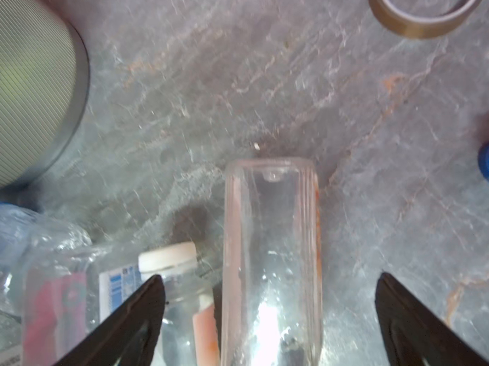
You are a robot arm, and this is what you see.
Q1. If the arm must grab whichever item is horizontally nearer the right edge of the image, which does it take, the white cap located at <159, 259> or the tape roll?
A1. the tape roll

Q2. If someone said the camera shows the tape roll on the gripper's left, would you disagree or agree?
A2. disagree

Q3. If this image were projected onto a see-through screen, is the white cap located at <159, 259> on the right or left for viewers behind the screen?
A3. right

